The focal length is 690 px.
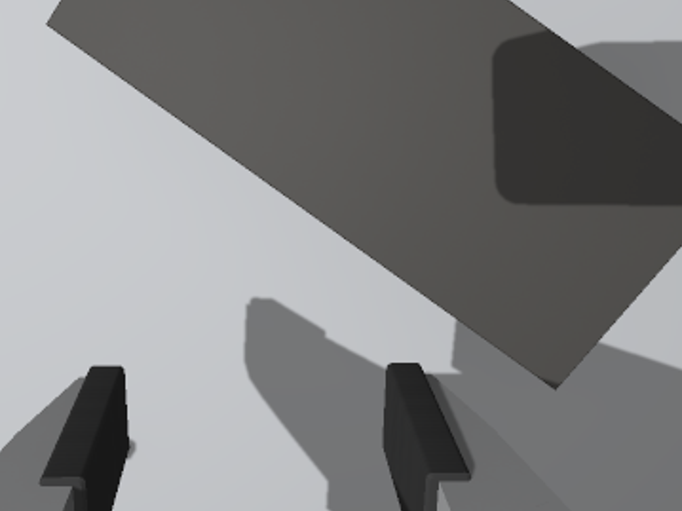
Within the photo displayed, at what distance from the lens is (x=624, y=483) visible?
0.210 m

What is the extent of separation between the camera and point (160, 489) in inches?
8.33

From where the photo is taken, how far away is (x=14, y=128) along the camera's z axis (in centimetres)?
18.4

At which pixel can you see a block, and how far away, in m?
(388, 88), 0.136 m

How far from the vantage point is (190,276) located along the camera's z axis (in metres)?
0.195

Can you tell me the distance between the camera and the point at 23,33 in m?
0.177

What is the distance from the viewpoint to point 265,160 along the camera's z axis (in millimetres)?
139

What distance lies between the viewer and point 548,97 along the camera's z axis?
0.136 meters

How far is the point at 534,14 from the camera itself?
0.178 meters
